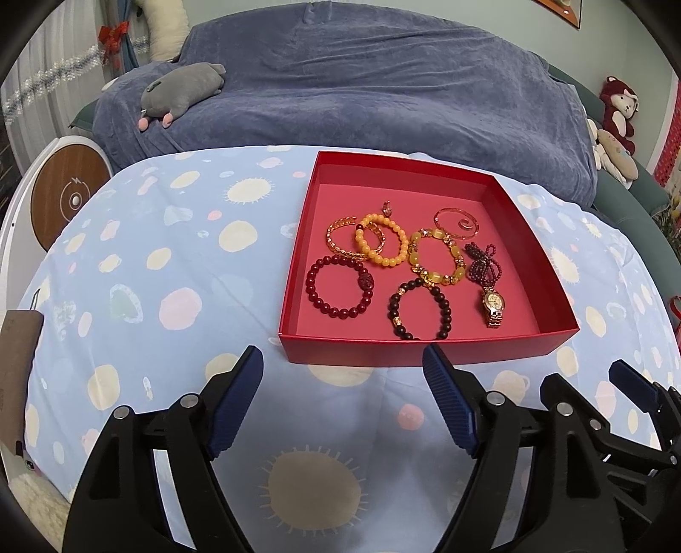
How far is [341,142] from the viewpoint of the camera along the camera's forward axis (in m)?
0.757

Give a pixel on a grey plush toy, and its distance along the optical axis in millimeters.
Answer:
(183, 87), 702 millimeters

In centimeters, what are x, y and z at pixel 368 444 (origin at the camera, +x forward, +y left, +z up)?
(14.9, -1.9, -11.3)

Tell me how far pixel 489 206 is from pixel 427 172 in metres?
0.101

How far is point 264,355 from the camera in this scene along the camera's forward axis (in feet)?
0.611

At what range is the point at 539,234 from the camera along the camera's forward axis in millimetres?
304

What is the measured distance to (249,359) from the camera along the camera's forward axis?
0.308ft

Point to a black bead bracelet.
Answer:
[419, 309]

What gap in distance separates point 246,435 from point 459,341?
154 millimetres

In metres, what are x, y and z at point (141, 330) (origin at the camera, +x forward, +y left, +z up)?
(0.187, 0.184, -0.050)

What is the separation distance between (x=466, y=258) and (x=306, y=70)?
1138 mm

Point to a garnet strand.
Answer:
[483,264]

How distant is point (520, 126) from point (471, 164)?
0.450m

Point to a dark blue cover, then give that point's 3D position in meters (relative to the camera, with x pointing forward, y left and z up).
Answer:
(383,85), at (0.886, -0.181, 0.810)

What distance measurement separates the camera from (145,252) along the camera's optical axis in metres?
0.248

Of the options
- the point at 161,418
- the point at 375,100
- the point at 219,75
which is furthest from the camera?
the point at 219,75

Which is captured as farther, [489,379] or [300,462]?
[489,379]

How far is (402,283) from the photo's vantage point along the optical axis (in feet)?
0.752

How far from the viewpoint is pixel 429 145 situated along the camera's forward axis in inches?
29.54

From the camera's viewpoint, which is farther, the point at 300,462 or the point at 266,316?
the point at 266,316

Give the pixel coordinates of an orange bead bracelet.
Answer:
(382, 240)

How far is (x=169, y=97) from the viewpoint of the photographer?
676 millimetres

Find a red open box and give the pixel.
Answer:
[400, 170]
